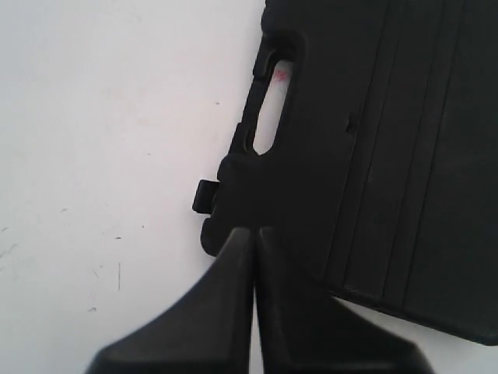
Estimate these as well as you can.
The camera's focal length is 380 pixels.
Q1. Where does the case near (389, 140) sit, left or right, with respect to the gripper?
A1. right

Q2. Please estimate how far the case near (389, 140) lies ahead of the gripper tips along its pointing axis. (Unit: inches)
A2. 6.2 in

